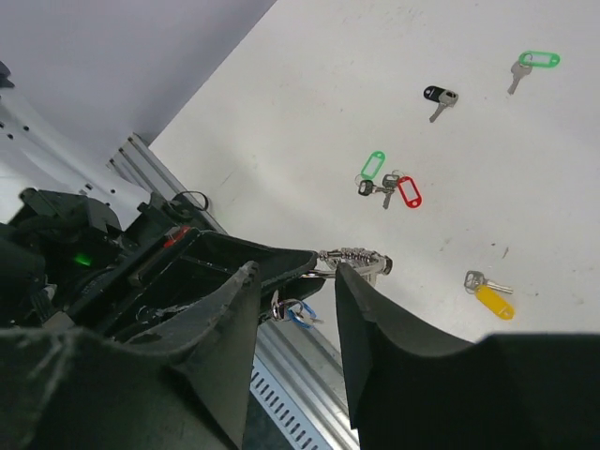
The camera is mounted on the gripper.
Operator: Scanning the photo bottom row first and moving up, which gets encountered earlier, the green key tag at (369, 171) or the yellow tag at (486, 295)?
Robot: the yellow tag
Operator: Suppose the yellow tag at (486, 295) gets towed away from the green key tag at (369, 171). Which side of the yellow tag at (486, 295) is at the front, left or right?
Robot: right
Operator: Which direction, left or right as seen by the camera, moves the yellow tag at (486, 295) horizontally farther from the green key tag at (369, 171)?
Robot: right
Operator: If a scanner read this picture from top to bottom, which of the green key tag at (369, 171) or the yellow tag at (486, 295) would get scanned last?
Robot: the yellow tag
